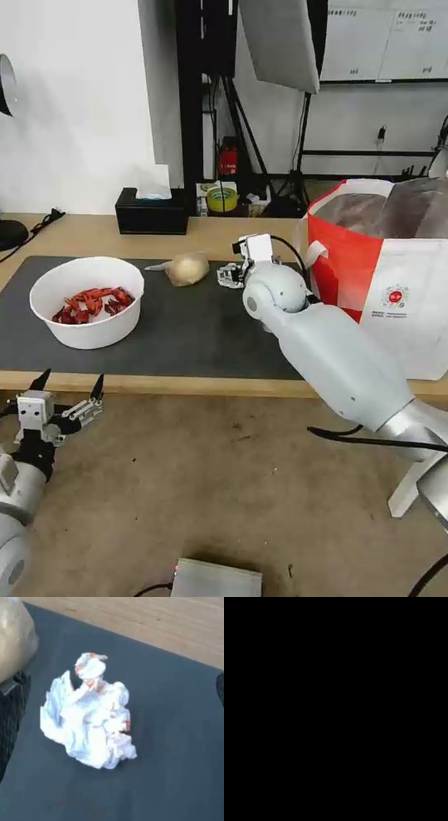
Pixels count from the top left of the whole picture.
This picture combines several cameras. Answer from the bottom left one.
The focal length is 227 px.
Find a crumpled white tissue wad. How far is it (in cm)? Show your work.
Position in the image: (90, 714)
Edges: (39, 718), (126, 707)
Size in pixels = √((126 - 39)² + (718 - 707)²) = 88 px
Physical size ≈ 6.7 cm
Depth = focal length · physical size / size in pixels = 227 · 6.7 / 88 = 17.3 cm
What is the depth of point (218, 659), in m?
0.267
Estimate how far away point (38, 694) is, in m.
0.199
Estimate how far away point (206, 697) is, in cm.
23.3
